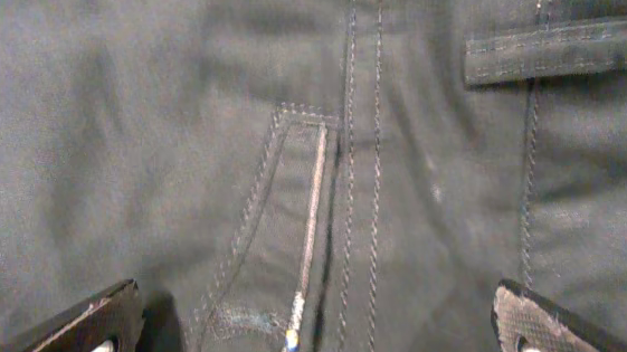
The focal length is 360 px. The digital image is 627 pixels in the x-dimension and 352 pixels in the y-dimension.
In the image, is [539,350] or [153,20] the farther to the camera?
[153,20]

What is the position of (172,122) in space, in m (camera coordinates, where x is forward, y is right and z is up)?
(0.119, -0.046, 0.018)

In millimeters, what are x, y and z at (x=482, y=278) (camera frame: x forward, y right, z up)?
(106, 50, -30)

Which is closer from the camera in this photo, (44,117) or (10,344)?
(10,344)

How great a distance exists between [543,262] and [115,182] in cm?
13.3

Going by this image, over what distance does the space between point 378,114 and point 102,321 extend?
0.09 meters

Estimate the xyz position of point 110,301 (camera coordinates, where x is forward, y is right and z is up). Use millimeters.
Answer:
(82, -46, -28)

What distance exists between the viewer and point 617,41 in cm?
11.8

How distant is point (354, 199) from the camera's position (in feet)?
0.37

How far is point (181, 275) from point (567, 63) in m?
0.14

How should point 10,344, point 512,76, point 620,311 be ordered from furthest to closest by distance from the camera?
point 512,76
point 620,311
point 10,344

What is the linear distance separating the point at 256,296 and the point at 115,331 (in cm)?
3.6

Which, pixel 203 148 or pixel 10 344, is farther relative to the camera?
pixel 203 148

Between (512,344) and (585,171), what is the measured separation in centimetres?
6.2

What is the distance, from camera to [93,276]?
10.9 centimetres

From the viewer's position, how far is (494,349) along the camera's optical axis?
9.9 centimetres

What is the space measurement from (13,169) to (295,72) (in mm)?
93

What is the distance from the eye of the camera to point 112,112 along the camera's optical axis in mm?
119

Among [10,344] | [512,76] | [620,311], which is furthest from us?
[512,76]

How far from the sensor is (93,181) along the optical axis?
0.11m

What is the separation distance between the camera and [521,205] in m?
0.11

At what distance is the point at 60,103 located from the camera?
0.12 meters

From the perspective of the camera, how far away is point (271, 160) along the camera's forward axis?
116mm
